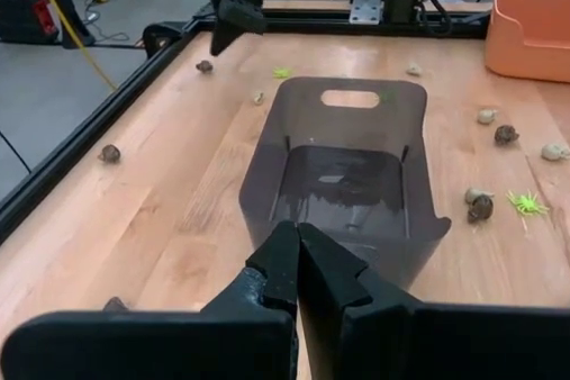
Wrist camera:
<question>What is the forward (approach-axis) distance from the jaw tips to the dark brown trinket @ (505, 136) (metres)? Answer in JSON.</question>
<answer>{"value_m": 0.289}</answer>
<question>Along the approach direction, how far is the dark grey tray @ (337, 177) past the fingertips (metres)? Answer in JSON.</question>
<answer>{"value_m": 0.262}</answer>
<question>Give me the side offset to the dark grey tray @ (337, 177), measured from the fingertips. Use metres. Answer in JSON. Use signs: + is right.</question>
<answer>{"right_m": 0.073}</answer>
